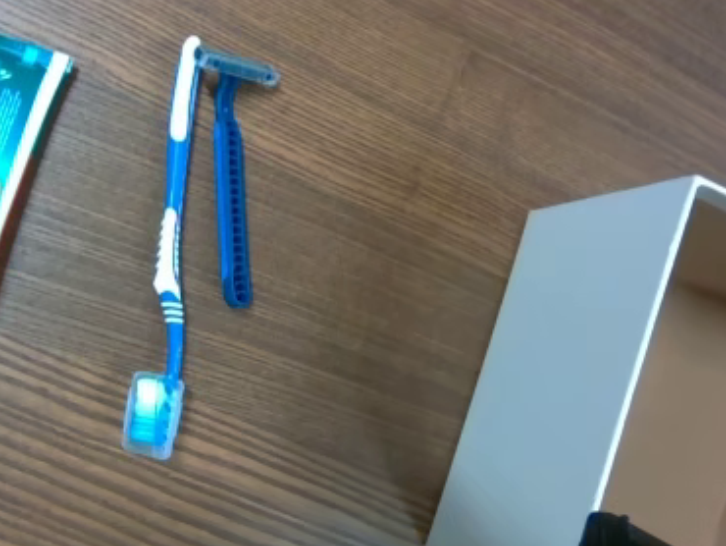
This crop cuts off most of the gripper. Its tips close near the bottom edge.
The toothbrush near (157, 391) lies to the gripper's left.
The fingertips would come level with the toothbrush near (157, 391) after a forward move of 16.7 centimetres.
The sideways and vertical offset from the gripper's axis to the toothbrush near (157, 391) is 5.0 centimetres to the left and 8.1 centimetres down.
